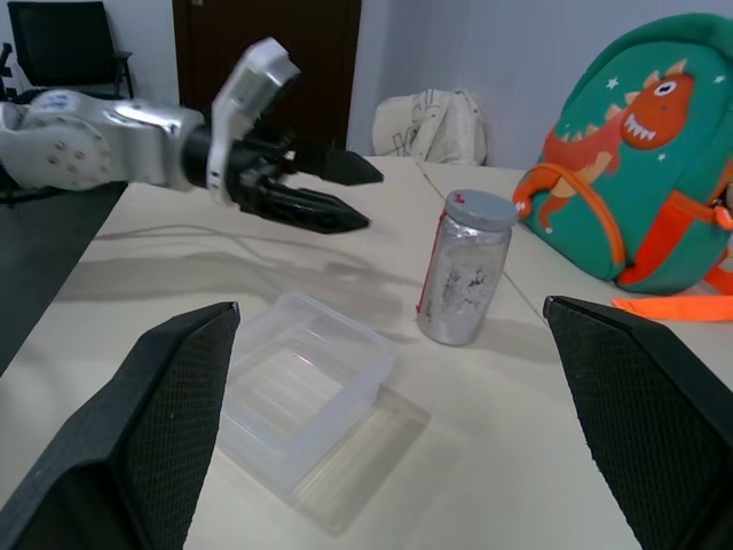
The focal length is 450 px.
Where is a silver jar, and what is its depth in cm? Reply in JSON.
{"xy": [477, 220], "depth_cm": 31.2}
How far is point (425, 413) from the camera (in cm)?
30.4
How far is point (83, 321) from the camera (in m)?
0.33
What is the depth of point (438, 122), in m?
1.42
